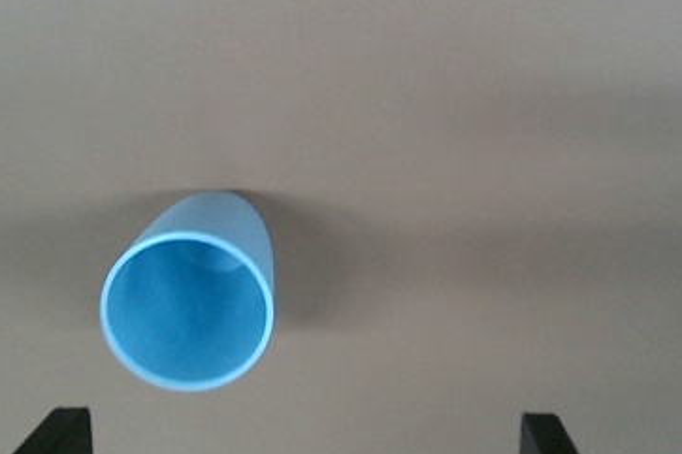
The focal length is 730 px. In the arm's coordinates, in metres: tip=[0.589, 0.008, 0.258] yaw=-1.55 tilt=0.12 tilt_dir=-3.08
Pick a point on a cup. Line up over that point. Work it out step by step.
Cup: at (187, 308)
Where the gripper would land: (334, 159)
Gap right in the picture ≈ -0.083 m
Gap up in the picture ≈ -0.074 m
Picture right, in the arm's axes = (cos(yaw), sin(yaw)) = (cos(-1.55), sin(-1.55)) = (0.021, -1.000)
Picture up, in the arm's axes = (-sin(yaw), cos(yaw)) = (1.000, 0.021)
Move = gap right × picture right + gap up × picture up = -0.083 × (0.021, -1.000) + (-0.074) × (1.000, 0.021) = (-0.076, 0.081) m
New position = tip + move = (0.589, 0.008) + (-0.076, 0.081) = (0.513, 0.089) m
Length of the move = √((-0.076)² + 0.081²) = 0.111 m
Lined up to begin with (within 0.02 m)? 0.111 ≥ 0.02, so no
